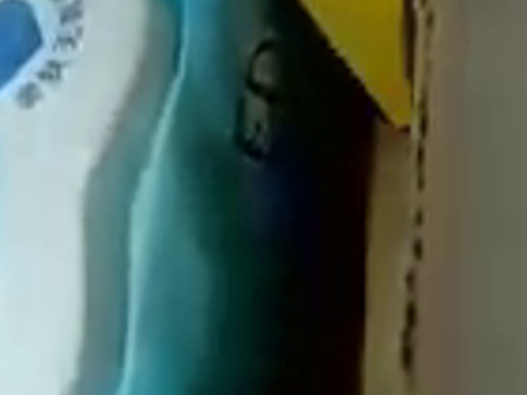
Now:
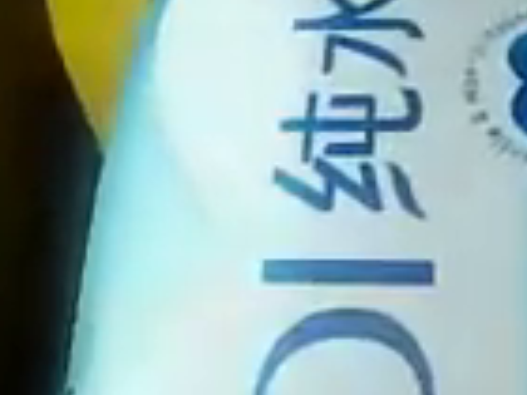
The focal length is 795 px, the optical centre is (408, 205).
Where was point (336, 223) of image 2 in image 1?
out of view
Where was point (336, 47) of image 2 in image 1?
out of view
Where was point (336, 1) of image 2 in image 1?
out of view
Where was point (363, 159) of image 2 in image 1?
out of view
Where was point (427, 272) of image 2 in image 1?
out of view
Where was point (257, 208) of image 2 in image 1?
out of view
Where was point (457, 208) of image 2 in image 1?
out of view
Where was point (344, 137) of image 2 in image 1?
out of view
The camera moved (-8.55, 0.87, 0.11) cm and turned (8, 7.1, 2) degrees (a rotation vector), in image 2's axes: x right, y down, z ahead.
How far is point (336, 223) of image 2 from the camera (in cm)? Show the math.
Match in image 1: out of view, so can't triangulate
Depth: about 8.0 cm
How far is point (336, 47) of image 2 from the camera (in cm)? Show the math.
Match in image 1: out of view, so can't triangulate
Depth: about 9.2 cm
